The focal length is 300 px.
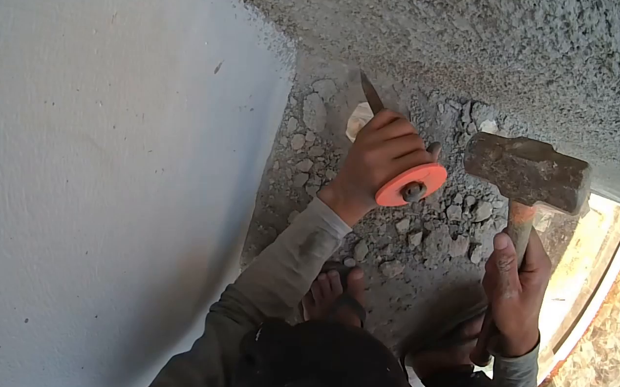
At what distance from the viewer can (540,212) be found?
9.856ft

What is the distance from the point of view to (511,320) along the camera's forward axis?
9.08 inches

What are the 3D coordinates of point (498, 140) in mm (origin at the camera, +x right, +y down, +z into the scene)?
(162, -43, 219)

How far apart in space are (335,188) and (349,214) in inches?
1.40

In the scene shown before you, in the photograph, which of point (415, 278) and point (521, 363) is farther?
point (415, 278)

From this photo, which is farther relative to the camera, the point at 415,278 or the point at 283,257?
the point at 415,278

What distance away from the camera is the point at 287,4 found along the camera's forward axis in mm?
197

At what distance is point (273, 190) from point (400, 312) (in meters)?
0.323

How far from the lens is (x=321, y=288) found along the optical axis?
0.477 m

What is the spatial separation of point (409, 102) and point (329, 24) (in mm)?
227

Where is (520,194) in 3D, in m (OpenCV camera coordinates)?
(0.171, 0.003, 0.202)

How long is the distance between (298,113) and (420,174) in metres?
0.219

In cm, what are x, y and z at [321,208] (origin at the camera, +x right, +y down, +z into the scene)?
(1.4, 1.8, 34.9)

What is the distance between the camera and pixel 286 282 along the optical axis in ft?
1.136

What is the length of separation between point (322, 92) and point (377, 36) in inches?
7.55

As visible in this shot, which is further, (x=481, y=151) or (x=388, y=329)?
(x=388, y=329)

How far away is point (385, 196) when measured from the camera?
293 mm

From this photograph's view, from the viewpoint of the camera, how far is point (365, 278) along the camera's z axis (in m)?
0.502

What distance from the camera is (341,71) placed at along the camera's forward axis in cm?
40.8

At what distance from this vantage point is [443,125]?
409 millimetres

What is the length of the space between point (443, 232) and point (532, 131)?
0.234 m
